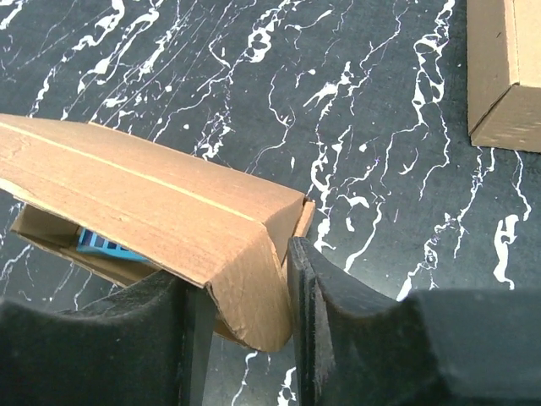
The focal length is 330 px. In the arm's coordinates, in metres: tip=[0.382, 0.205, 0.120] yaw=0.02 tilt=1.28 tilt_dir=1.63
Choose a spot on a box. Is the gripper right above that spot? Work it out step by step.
Box: at (504, 44)
Where the gripper would land: (253, 243)
Error right in the picture ~ 0.170 m
Error up in the picture ~ 0.149 m
Picture right, in the arm's axes = (cos(yaw), sin(yaw)) = (cos(0.02), sin(0.02)) = (1.000, 0.020)
Picture up, in the arm's axes = (-sin(yaw), cos(yaw)) = (-0.020, 1.000)
Move = error right * picture right + error up * picture up = 0.170 * (1.000, 0.020) + 0.149 * (-0.020, 1.000) = (0.167, 0.152) m
Goal = tip + move = (0.382, 0.205) + (0.167, 0.152) = (0.549, 0.357) m
Length of the move = sqrt(0.167**2 + 0.152**2) = 0.226 m
Lined up (within 0.02 m)? 0.226 >= 0.02, so no
